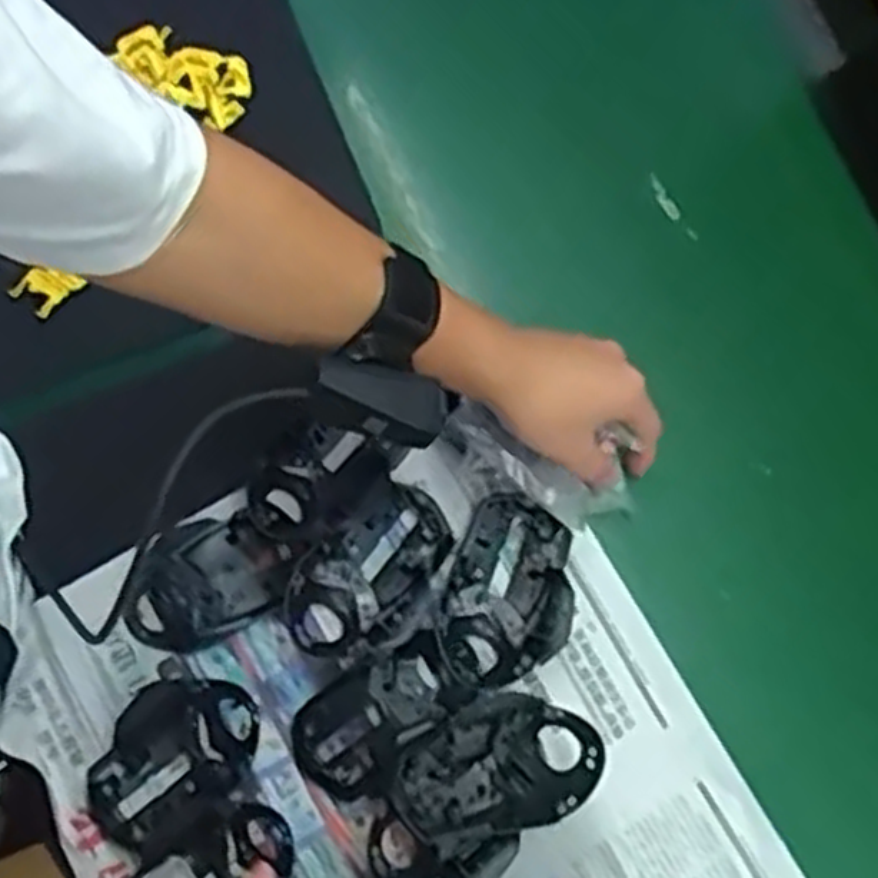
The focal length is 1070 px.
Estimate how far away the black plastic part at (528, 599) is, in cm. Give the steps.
Opposite edges: (500, 492), (500, 688)
True size ≈ 11.8 cm
Size in pixels = 688 - 492 = 196 px
Depth = focal length × true size / size in pixels = 1070 × 11.8 / 196 = 64.4 cm
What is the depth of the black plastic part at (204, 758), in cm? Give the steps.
Opposite edges: (144, 686), (144, 855)
True size ≈ 9.8 cm
Size in pixels = 855 - 686 = 169 px
Depth = focal length × true size / size in pixels = 1070 × 9.8 / 169 = 62.0 cm
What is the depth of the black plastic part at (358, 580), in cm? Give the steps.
Opposite edges: (295, 643), (440, 508)
True size ≈ 12.0 cm
Size in pixels = √((440 - 295)² + (643 - 508)²) = 198 px
Depth = focal length × true size / size in pixels = 1070 × 12.0 / 198 = 64.8 cm
